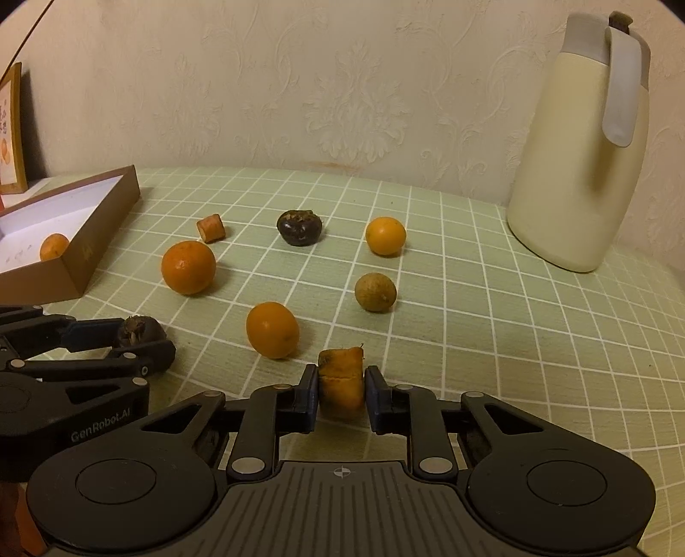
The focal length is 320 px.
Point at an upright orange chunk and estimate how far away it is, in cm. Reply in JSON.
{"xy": [341, 377], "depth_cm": 13.3}
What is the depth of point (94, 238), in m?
0.245
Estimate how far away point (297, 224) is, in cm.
26.9
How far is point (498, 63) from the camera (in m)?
0.270
